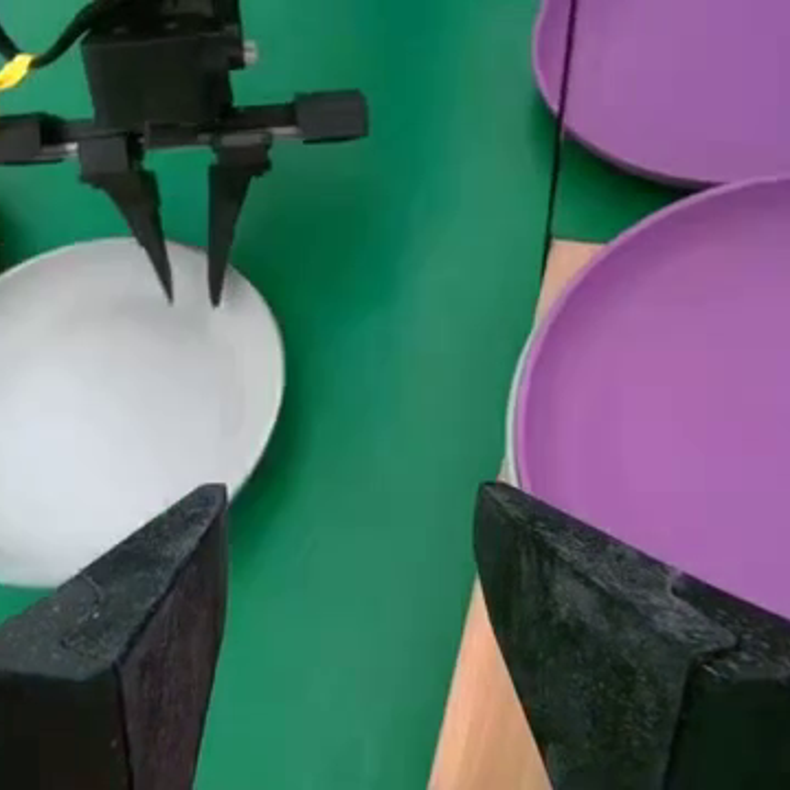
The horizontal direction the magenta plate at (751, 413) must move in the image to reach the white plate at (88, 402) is left.
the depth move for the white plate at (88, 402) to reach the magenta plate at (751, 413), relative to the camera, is closer
